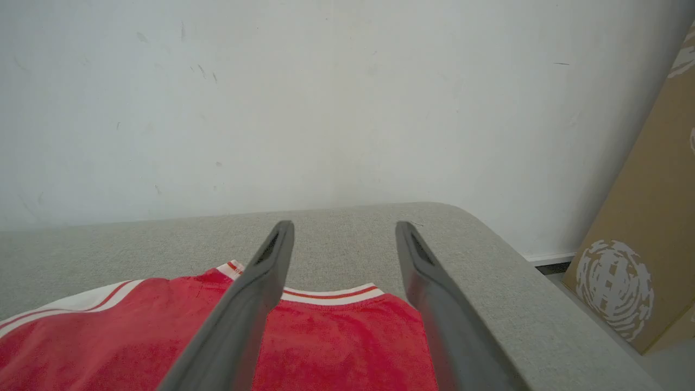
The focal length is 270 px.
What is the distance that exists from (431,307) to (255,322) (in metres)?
0.048

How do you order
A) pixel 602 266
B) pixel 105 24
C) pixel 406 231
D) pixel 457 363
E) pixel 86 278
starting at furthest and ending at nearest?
pixel 602 266
pixel 105 24
pixel 86 278
pixel 406 231
pixel 457 363

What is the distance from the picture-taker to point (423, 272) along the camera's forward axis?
3.15 inches

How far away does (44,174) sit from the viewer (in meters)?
0.474

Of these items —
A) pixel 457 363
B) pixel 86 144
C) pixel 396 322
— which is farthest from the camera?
pixel 86 144

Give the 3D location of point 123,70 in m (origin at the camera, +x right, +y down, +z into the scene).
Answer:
(-0.356, -0.198, 0.417)

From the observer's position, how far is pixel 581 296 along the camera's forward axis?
66.6cm

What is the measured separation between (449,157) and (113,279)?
57.6cm

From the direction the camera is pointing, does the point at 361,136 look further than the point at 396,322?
Yes

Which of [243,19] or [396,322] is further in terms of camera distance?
[243,19]

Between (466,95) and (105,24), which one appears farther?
(466,95)

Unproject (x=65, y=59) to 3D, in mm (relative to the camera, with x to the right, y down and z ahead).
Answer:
(-439, -212, 397)

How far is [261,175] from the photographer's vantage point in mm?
534

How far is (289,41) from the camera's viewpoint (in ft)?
1.412

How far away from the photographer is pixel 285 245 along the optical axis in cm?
9.8

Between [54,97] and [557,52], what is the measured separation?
2.913ft

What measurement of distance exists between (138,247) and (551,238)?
35.48 inches

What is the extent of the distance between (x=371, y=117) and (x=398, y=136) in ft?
0.226

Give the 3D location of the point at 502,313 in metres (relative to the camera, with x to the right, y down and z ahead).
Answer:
(0.153, 0.117, 0.258)

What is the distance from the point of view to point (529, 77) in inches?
19.85

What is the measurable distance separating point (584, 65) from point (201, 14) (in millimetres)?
694

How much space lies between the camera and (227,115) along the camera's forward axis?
472 millimetres

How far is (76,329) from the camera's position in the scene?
206 mm
